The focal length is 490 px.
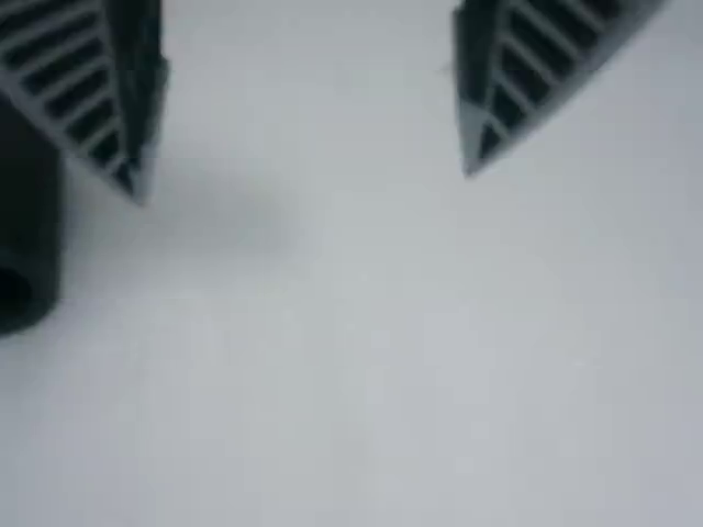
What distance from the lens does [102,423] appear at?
216 millimetres

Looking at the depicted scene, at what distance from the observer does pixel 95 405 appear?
0.216 meters

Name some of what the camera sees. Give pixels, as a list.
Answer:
- dark sleeve (24,243)

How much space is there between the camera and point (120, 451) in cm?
21.6
